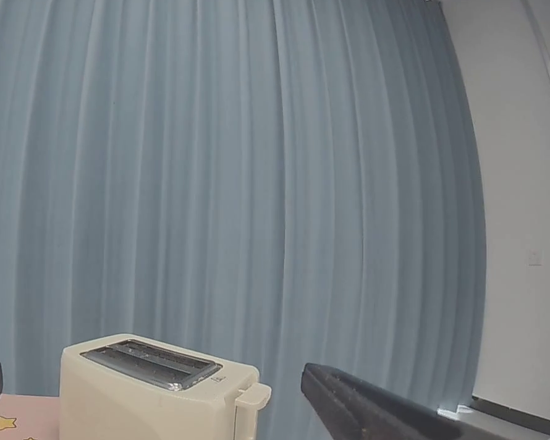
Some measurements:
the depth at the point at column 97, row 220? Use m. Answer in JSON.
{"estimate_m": 0.924}
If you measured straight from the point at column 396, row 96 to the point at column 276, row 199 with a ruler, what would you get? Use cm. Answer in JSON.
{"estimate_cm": 94.4}
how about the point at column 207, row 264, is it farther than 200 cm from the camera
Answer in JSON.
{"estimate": false}
